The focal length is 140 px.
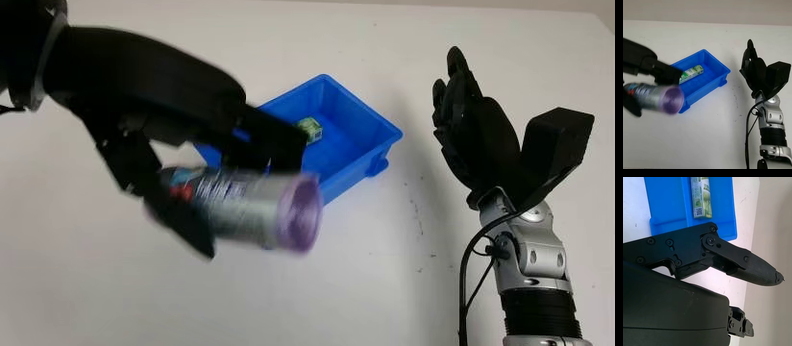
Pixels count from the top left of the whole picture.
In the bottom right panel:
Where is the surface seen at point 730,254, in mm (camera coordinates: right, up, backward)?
(14, 4, -82)

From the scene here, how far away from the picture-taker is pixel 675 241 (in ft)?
0.24

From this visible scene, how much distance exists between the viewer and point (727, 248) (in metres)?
0.08

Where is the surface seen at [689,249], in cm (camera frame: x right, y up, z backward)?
(-1.0, 0.6, -7.5)

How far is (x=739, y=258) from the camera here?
0.275 feet

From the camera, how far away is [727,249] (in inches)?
3.23

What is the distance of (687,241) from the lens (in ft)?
0.25

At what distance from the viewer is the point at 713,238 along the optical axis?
0.08 metres

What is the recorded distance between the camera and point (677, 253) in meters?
0.07

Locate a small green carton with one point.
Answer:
[700,196]

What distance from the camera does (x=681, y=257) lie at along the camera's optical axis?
0.241 ft
